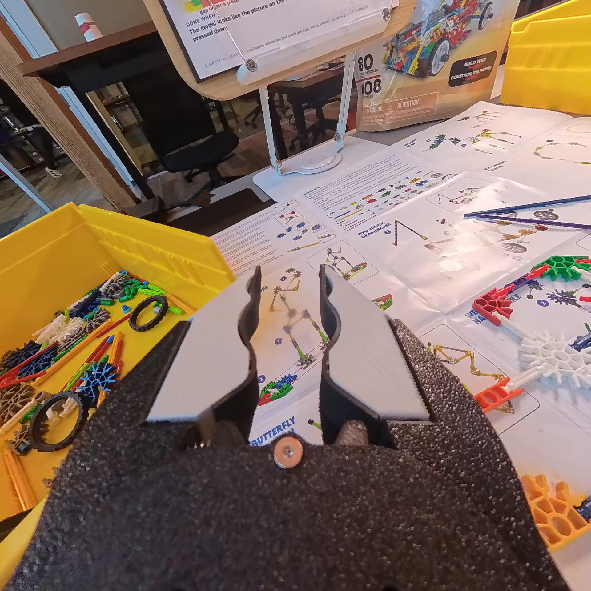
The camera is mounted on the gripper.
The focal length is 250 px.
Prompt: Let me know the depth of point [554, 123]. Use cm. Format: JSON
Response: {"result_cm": 34.1}

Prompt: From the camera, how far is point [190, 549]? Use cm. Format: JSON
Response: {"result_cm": 4.0}

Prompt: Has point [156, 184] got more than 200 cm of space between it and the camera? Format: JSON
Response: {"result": true}

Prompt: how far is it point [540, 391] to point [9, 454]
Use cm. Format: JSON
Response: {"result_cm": 38.7}

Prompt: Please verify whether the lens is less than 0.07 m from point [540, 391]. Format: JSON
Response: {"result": false}

